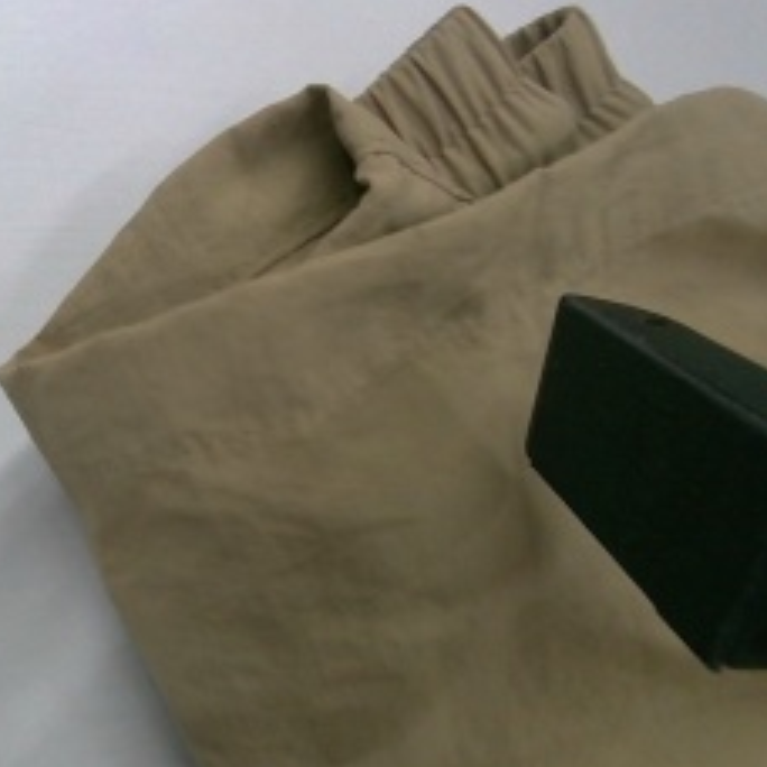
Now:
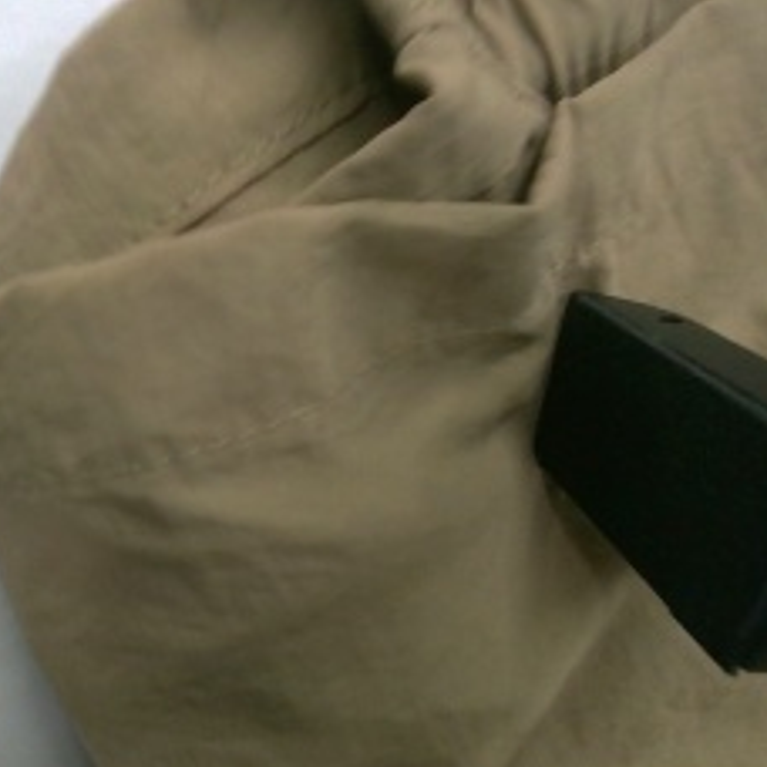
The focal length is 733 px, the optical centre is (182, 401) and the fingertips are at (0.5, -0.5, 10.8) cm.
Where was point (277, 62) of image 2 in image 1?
[295, 185]
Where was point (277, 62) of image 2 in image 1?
[295, 185]
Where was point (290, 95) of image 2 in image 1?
[304, 205]
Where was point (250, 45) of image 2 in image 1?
[277, 176]
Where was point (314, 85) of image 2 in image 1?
[321, 198]
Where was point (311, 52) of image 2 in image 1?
[318, 178]
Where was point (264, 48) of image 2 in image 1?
[286, 177]
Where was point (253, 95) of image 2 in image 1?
[279, 206]
